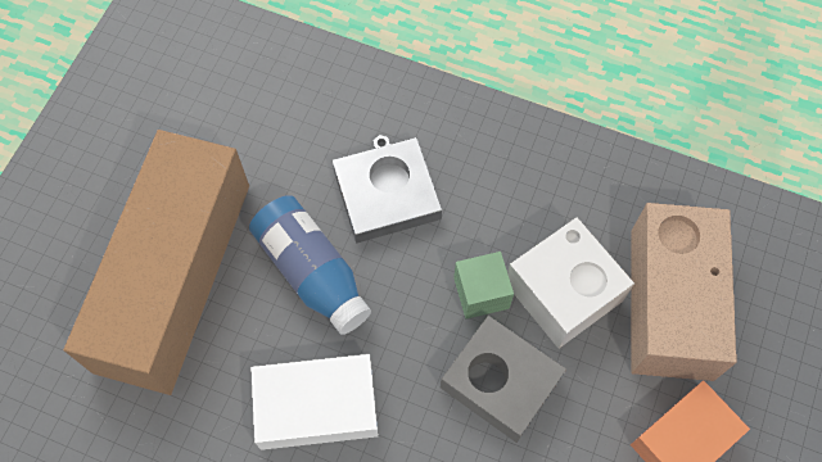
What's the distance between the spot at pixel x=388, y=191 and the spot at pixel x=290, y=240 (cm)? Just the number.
10.4
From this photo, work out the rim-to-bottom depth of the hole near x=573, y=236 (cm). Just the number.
0.6
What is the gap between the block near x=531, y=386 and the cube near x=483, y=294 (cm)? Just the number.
0.9
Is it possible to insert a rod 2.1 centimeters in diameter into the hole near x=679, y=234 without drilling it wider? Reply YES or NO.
YES
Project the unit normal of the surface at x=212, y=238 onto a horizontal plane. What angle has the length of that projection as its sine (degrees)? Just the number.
90
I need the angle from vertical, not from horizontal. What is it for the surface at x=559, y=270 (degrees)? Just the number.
90
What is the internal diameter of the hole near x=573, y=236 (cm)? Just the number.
1.2
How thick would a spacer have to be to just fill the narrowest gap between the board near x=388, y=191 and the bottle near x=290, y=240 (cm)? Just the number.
2.1
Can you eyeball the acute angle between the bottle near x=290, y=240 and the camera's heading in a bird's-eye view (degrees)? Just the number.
38
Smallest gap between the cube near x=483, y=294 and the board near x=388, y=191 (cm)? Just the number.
5.2
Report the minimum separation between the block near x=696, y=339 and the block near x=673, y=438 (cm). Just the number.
0.9
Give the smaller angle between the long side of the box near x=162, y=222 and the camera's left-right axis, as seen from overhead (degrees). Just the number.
75
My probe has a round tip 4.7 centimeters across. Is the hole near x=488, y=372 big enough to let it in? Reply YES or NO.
NO
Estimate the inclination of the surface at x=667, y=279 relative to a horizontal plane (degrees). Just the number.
0
